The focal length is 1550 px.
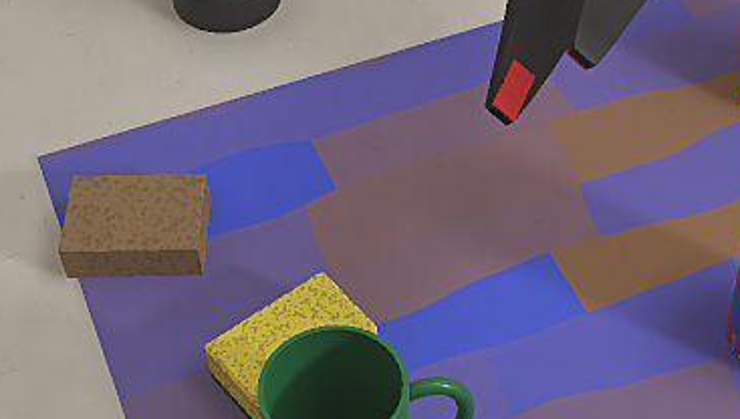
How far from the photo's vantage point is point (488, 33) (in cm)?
112.1

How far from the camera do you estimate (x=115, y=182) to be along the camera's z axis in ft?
3.309

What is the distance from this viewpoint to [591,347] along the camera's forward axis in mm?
939

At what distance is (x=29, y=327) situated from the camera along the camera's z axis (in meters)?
0.975

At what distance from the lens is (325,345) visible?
2.777ft

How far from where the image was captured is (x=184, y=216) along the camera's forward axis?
987 mm

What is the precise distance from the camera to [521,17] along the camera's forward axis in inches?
29.24

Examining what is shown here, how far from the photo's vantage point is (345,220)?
39.94 inches

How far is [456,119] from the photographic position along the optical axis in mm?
1068
